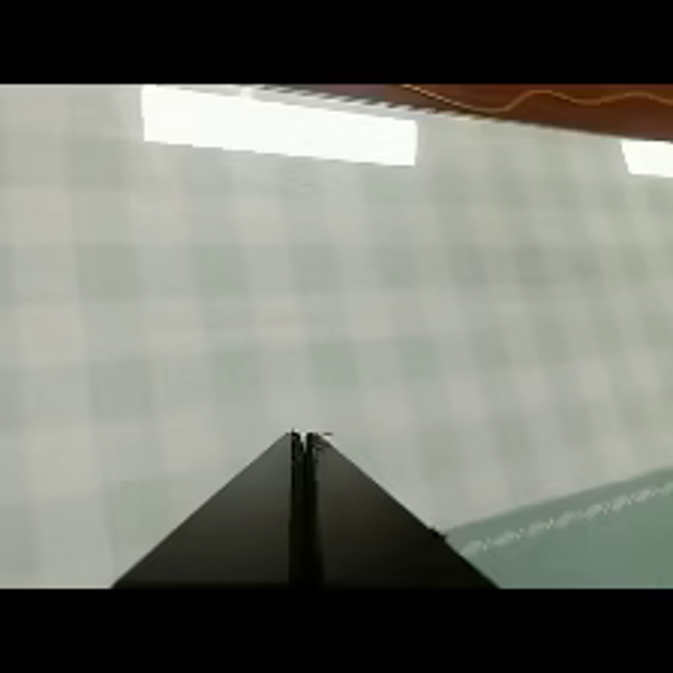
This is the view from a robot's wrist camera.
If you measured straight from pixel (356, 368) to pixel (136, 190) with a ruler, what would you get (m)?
approx. 0.198 m

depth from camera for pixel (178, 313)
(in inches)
approx. 18.7 in

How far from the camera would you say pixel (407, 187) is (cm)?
approx. 60.9 cm

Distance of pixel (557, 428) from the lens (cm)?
approx. 61.0 cm

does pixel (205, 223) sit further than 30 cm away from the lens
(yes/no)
yes

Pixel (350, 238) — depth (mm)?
approx. 564 mm

